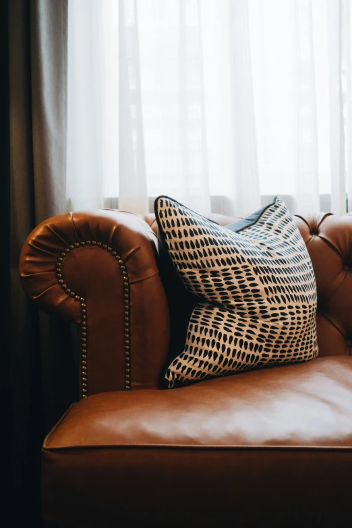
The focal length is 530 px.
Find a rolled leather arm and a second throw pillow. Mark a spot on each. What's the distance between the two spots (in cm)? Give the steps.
Rolled leather arm: at (102, 293), depth ≈ 123.1 cm
Second throw pillow: at (240, 290), depth ≈ 129.4 cm
Gap in the image plane ≈ 33.0 cm
Depth gap = 129.4 - 123.1 = 6.3 cm
Distance = √(gap in the image plane² + depth gap²) = √(33.0² + 6.3²) = 33.6 cm
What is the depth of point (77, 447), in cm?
98.9
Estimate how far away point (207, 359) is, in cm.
125.2
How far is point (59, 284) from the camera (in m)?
1.233
